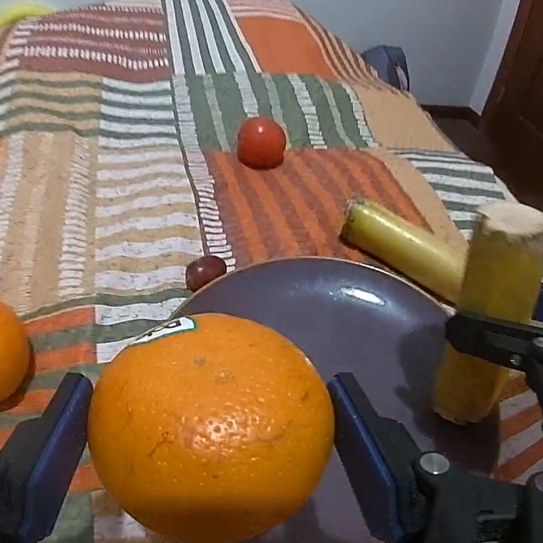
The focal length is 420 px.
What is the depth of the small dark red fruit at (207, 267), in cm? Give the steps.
True size: about 2.8 cm
Edges: (185, 281), (223, 258)
Size in pixels = sqrt((223 - 185)^2 + (281 - 258)^2) = 44 px
Distance = focal length * true size / size in pixels = 420 * 2.8 / 44 = 26.7 cm
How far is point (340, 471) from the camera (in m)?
0.18
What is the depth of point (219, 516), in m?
0.08
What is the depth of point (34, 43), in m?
0.41
